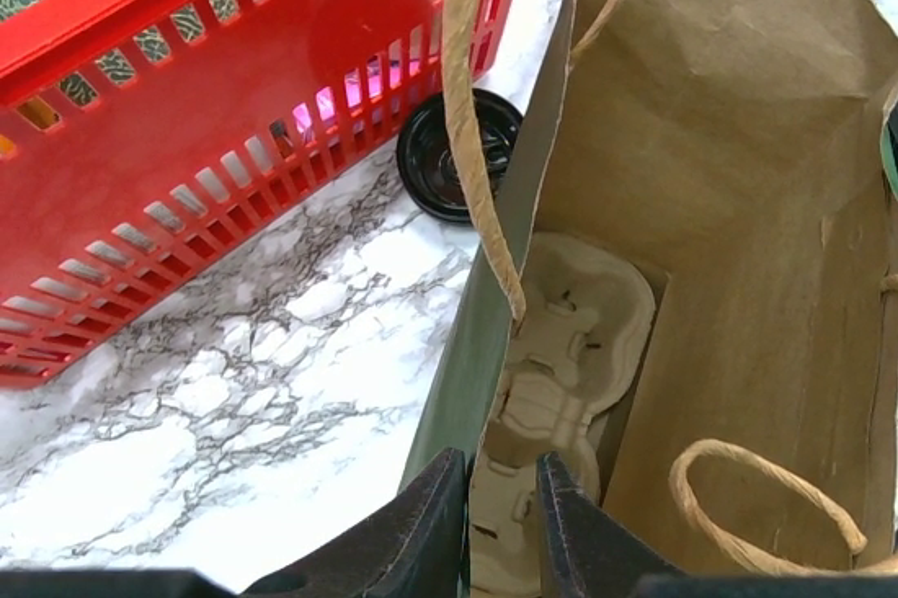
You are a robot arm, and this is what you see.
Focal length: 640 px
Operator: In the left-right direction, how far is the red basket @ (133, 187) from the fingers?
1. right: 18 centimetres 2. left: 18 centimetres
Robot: 2
